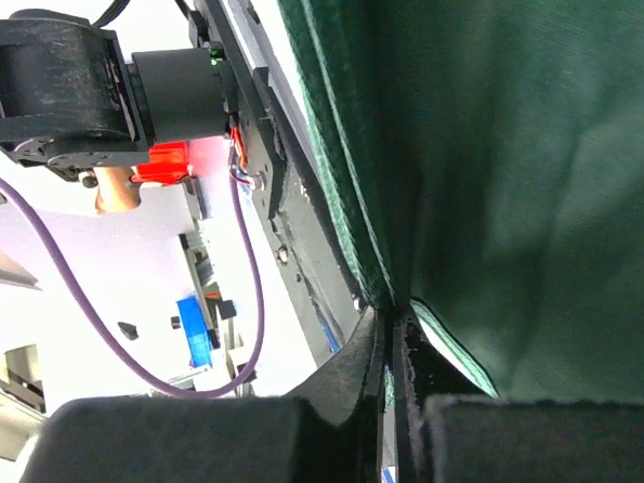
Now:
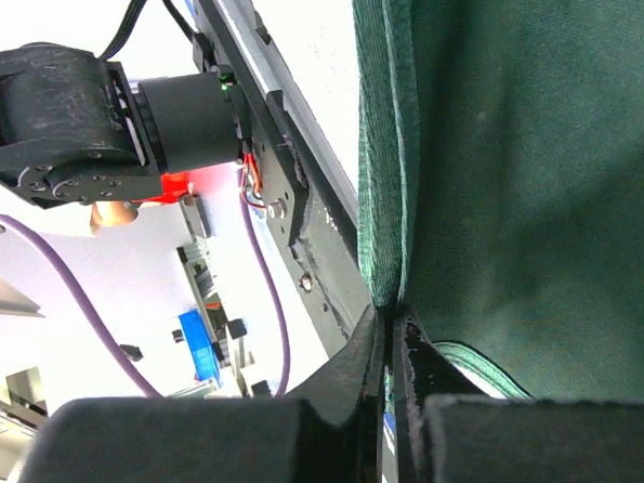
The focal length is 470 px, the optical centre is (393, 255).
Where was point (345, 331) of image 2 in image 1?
[316, 303]
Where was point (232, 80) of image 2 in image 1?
[221, 56]
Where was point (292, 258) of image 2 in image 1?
[272, 231]
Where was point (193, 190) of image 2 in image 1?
[192, 172]
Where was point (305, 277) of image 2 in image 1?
[282, 249]
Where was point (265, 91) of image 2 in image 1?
[252, 67]
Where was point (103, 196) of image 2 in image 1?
[93, 164]
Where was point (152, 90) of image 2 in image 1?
[144, 62]
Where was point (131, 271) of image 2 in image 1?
[132, 254]
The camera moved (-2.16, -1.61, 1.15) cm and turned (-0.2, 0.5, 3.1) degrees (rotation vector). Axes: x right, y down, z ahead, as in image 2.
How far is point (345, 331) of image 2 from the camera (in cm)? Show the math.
Match in image 1: (316, 303)
Lens distortion: small
With the camera's turn undone = (316, 303) rotated by (0.2, -0.5, -3.1) degrees = (314, 306)
Disparity in x = 314 - 345 = -31 px
Pixels from centre = 314 - 393 = -79 px
Depth = (focal length * move right - pixels from centre * move ahead) / disparity = (470 * (-2.16) - (-79) * 1.15) / (-31) = (-1015.2 - (-90.85)) / (-31) = -924.35 / (-31) = 29.8 cm
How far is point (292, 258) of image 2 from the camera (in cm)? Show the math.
Match in image 1: (272, 231)
Lens distortion: small
With the camera's turn undone = (272, 231) rotated by (0.2, -0.5, -3.1) degrees = (266, 236)
Disparity in x = 266 - 292 = -26 px
Pixels from centre = 266 - 393 = -127 px
Depth = (focal length * move right - pixels from centre * move ahead) / disparity = (470 * (-2.16) - (-127) * 1.15) / (-26) = (-1015.2 - (-146.05)) / (-26) = -869.15 / (-26) = 33.4 cm
